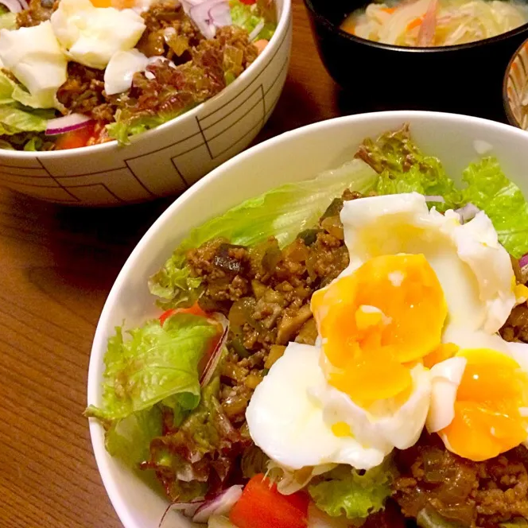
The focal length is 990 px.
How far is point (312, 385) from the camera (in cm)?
27.4
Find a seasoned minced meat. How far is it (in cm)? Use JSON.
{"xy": [265, 298], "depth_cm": 30.0}
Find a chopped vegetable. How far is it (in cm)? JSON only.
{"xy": [259, 224], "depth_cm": 32.8}
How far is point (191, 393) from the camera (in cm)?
29.0
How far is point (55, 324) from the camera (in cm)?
36.8
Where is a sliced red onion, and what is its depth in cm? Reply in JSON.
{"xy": [215, 349], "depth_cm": 30.6}
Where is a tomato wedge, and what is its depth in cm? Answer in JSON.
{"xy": [182, 310], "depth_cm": 31.8}
